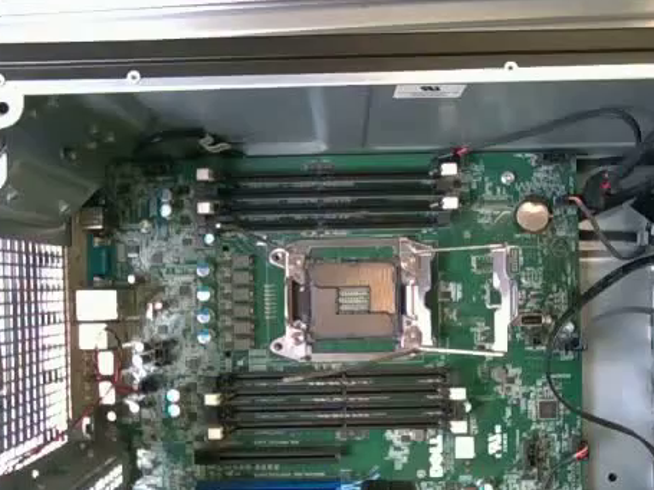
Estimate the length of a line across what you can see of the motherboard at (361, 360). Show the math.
Actual span ≈ 26.9 cm
Opposite edges: (117, 378), (544, 347)
Span in pixels = √((544 - 117)² + (378 - 347)²) = 428 px
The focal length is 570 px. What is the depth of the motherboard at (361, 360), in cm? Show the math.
Distance from the camera = focal length · actual span / span in pixels = 570 · 26.9 / 428 = 35.8 cm
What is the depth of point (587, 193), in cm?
33.5
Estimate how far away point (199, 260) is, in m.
0.36
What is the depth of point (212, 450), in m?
0.35
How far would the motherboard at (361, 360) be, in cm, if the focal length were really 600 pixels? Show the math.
Distance from the camera = focal length · actual span / span in pixels = 600 · 26.9 / 428 = 37.7 cm
